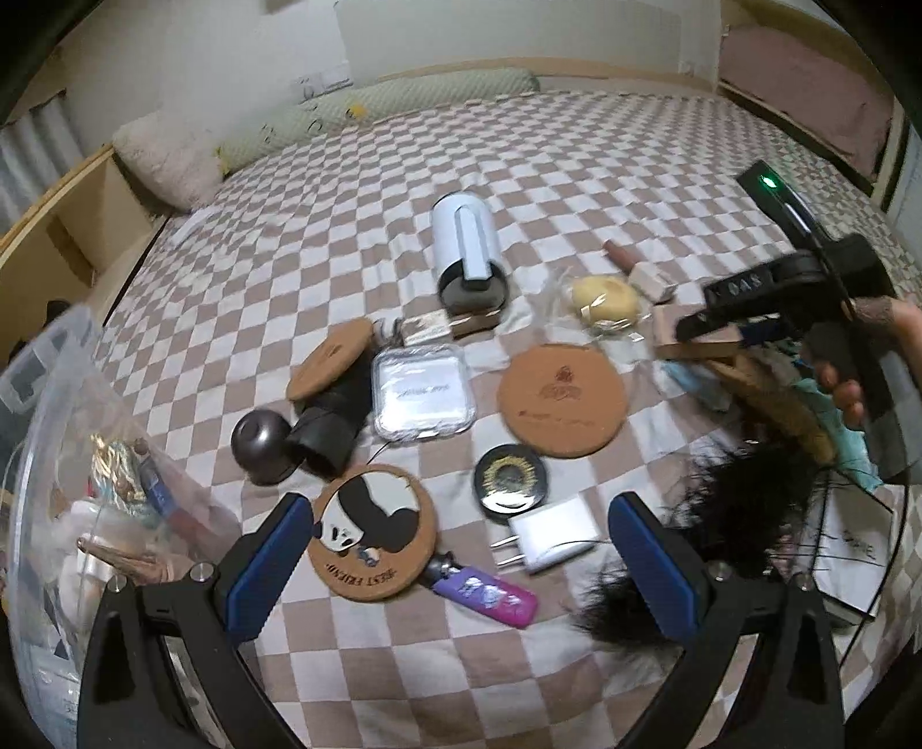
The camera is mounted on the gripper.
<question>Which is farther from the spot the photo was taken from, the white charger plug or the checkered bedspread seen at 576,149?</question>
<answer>The checkered bedspread.</answer>
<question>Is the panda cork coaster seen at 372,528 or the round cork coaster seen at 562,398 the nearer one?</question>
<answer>The panda cork coaster.</answer>
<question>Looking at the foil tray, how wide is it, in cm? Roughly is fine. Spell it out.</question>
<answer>Eight centimetres.</answer>
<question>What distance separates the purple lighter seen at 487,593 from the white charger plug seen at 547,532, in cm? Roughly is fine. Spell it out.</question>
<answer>Five centimetres.</answer>
